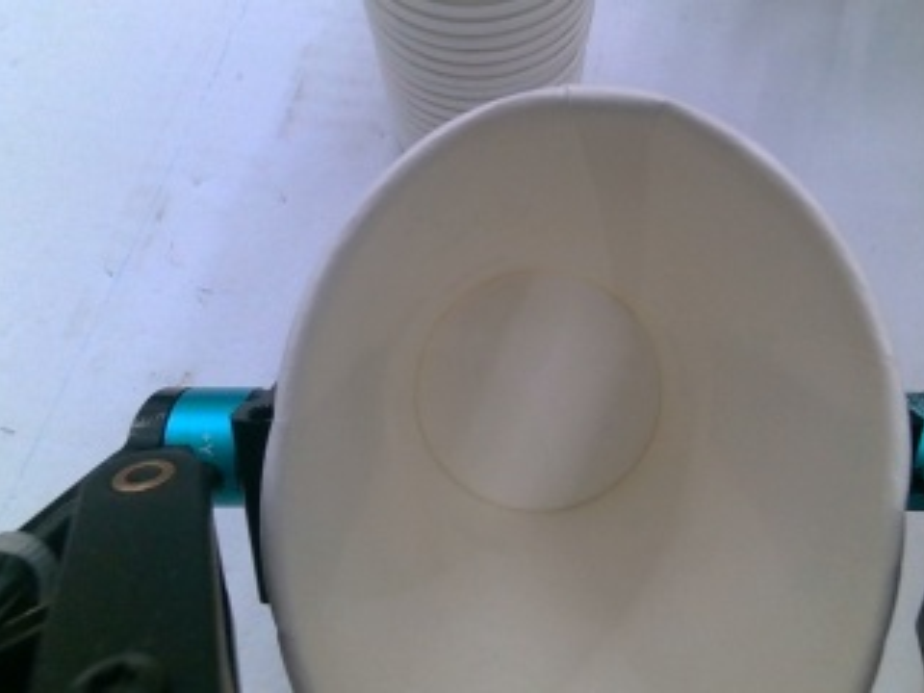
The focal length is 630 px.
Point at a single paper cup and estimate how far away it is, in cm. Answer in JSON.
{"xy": [570, 434], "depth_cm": 11.6}
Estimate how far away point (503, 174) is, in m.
0.089
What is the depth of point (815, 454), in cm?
8.1
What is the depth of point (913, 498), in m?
0.080
